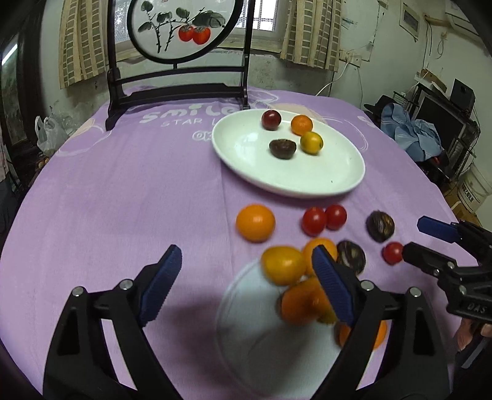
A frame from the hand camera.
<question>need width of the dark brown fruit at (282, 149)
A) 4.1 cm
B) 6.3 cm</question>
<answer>A) 4.1 cm</answer>
